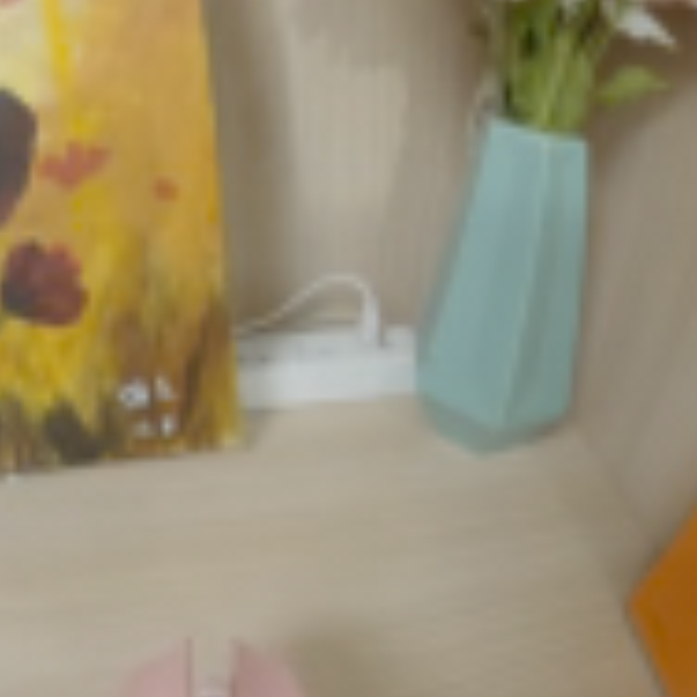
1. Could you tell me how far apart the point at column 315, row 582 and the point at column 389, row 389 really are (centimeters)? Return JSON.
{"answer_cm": 16.2}
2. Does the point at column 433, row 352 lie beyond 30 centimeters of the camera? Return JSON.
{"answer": true}
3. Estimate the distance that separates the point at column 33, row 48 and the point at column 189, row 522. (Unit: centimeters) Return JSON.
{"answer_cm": 26.0}
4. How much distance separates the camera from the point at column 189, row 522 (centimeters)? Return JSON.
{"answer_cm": 32.9}
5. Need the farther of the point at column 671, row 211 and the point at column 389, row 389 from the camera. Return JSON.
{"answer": "point at column 389, row 389"}
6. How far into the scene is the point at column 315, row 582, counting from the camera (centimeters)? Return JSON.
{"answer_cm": 30.7}
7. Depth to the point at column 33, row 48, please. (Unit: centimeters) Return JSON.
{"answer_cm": 26.1}
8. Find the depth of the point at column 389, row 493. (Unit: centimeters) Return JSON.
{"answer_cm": 36.3}
